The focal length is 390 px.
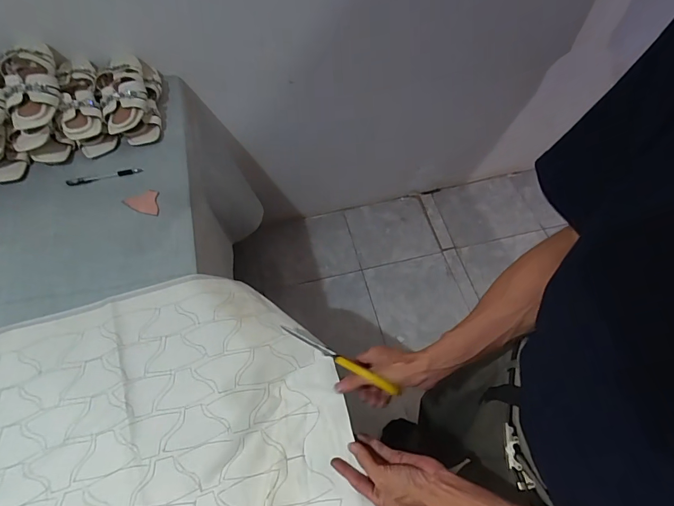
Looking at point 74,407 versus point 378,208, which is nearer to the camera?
point 74,407

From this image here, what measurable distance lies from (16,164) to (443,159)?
1462 millimetres

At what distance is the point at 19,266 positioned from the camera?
29.73 inches

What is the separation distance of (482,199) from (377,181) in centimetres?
51.7

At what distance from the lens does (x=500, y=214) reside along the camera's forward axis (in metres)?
1.764

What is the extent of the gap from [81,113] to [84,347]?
51.9 cm

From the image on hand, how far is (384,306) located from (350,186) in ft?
1.694

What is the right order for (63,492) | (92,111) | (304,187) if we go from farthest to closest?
1. (304,187)
2. (92,111)
3. (63,492)

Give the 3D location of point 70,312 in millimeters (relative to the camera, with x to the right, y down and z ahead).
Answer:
(-484, 109, 718)

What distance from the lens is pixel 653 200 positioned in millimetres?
339

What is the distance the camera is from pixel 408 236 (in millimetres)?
1728

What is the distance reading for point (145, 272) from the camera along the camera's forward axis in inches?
29.60

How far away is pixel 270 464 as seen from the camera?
579mm

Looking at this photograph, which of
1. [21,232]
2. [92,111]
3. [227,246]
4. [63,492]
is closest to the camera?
[63,492]

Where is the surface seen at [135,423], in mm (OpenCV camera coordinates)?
(-312, 265, 610)

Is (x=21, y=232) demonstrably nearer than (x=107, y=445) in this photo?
No

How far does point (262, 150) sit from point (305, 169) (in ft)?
0.658

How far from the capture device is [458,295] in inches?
61.23

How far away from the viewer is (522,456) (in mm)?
471

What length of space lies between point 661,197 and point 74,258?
2.942 feet

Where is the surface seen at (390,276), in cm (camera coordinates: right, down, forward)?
(22.1, 9.5, 160.4)

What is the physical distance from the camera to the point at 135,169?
0.875 metres

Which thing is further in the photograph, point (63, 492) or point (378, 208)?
point (378, 208)
